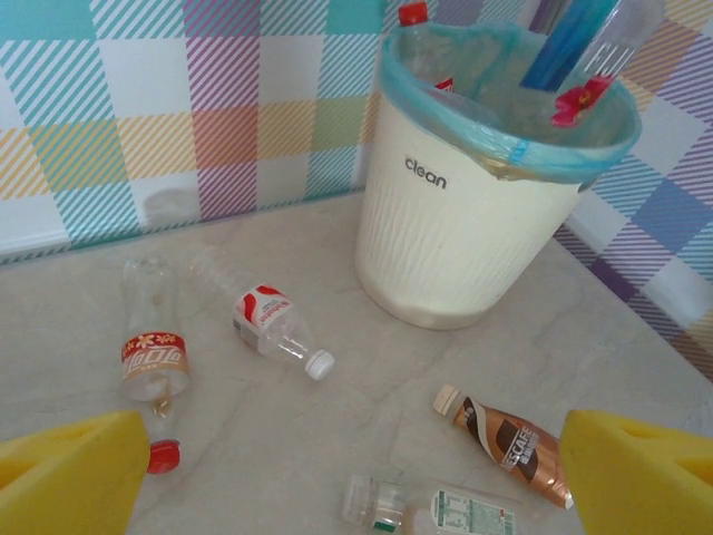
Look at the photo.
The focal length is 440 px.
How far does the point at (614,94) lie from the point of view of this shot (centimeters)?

46.9

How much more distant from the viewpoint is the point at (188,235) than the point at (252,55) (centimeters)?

9.6

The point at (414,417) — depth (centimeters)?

49.7

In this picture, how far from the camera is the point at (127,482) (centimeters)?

8.6

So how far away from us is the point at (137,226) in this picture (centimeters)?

61.9

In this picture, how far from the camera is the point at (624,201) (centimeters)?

72.7

